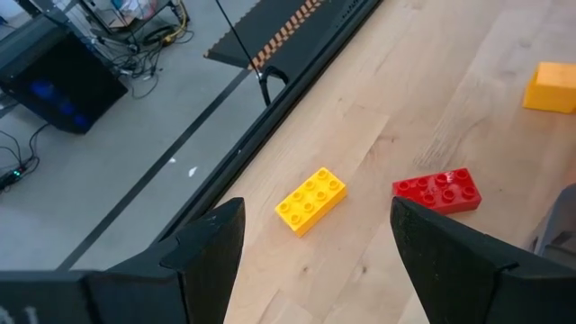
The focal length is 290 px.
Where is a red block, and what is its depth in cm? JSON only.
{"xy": [445, 192], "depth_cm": 24.2}
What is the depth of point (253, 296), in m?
0.256
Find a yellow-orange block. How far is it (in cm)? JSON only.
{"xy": [551, 90], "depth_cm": 26.1}
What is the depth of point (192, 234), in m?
0.076
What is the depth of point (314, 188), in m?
0.277
